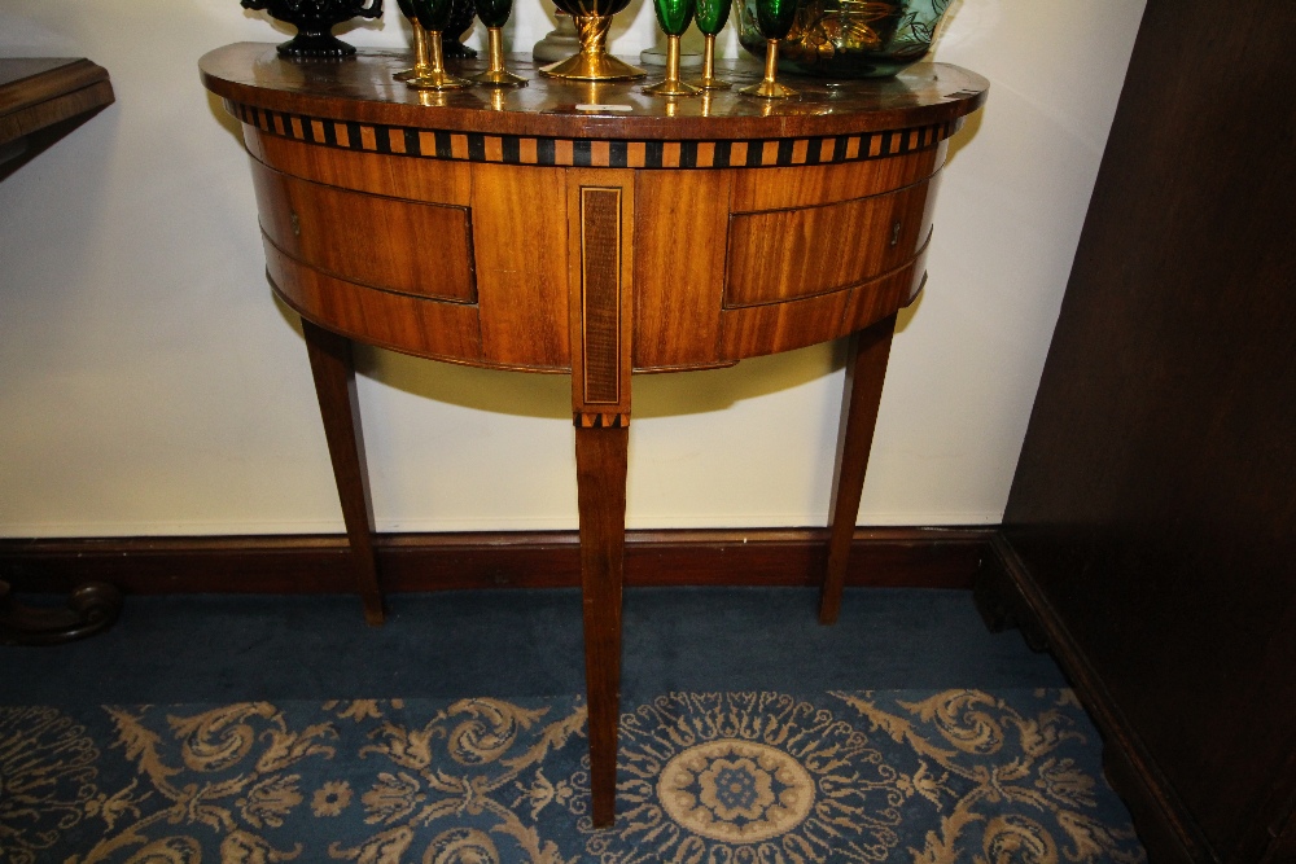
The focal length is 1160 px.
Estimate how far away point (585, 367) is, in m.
1.206
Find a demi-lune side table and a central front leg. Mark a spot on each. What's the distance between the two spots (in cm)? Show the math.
Demi-lune side table: pixel (589, 257), depth: about 114.4 cm
Central front leg: pixel (599, 444), depth: about 127.4 cm
Gap in the image plane: about 18.6 cm
Depth gap = 127.4 - 114.4 = 13.0 cm
Distance = sqrt(gap in the image plane^2 + depth gap^2) = sqrt(18.6^2 + 13.0^2) = 22.7 cm
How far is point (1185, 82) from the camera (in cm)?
149.7
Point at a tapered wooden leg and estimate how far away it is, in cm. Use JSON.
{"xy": [603, 601], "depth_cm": 139.3}
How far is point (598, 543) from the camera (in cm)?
134.1
